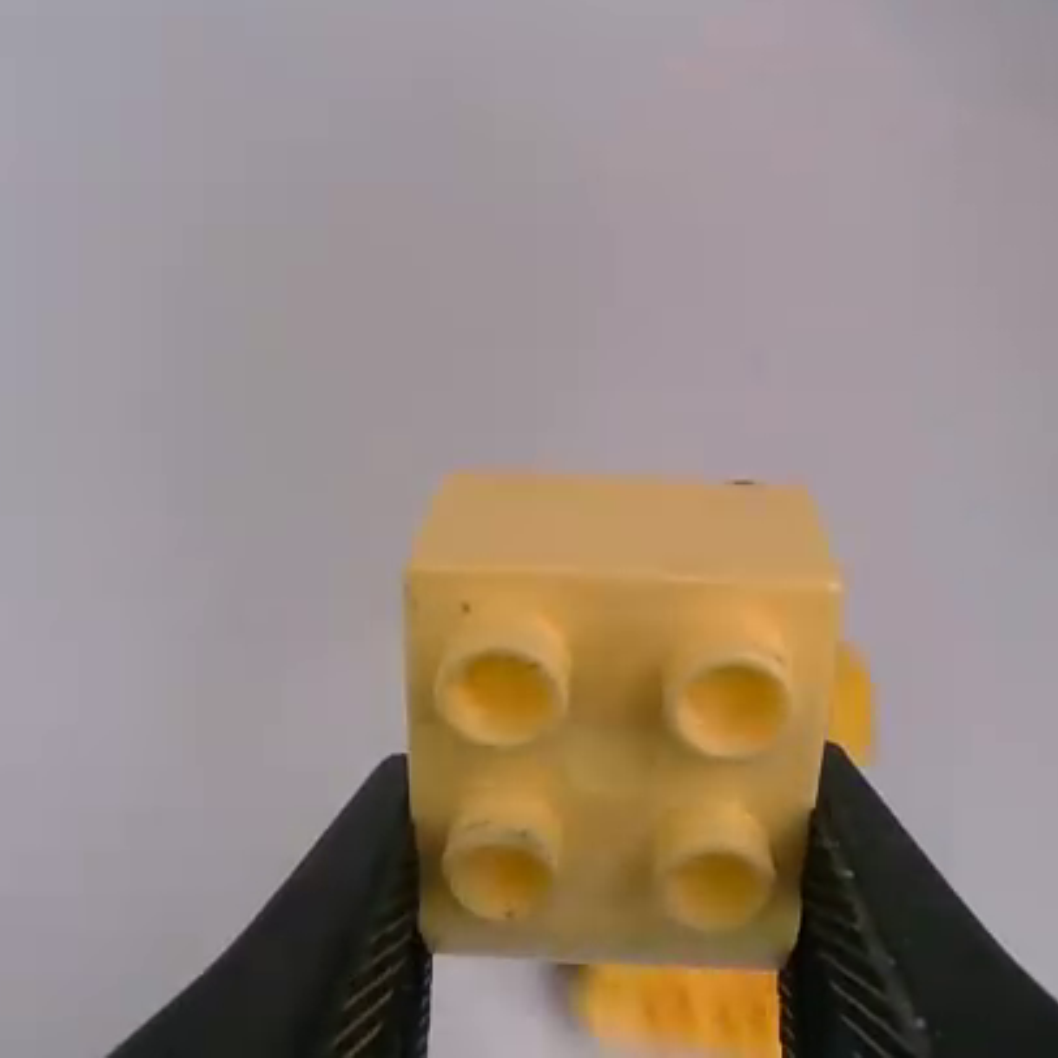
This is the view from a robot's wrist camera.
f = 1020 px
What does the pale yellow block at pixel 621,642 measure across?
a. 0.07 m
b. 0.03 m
b. 0.03 m
